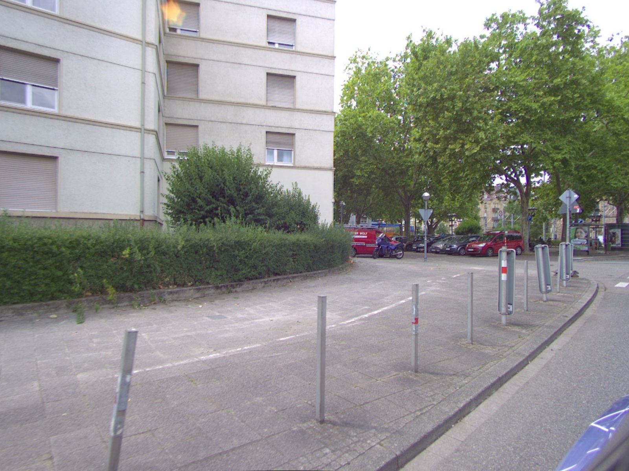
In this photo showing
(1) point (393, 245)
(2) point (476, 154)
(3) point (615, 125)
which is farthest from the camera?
(3) point (615, 125)

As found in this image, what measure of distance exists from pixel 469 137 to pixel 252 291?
20.5m

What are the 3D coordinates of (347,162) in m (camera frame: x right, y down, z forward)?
(3.31, -7.19, 39.86)

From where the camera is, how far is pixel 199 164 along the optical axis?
11.2m

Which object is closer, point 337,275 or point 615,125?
point 337,275

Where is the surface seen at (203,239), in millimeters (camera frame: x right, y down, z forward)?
(-2360, 78, 8130)

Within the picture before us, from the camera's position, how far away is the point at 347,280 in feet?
35.4

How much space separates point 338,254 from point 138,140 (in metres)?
8.03

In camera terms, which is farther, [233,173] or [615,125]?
[615,125]

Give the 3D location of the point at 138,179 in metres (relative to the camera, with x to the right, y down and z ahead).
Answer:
(-6.21, -1.91, 13.34)

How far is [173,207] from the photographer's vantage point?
12127 millimetres

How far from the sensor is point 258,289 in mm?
8796

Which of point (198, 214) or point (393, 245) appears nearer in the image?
point (198, 214)

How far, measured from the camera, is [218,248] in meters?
8.40

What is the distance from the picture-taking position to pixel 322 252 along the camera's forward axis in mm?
12276

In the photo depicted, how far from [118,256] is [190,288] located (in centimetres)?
155

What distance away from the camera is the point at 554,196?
1828 inches

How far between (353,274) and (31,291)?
333 inches

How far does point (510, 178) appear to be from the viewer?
33775 mm

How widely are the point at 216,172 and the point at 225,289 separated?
354 centimetres

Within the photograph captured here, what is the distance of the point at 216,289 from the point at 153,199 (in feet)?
22.7

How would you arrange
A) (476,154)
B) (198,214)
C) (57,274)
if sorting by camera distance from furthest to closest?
(476,154) → (198,214) → (57,274)

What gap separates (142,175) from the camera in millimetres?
13367
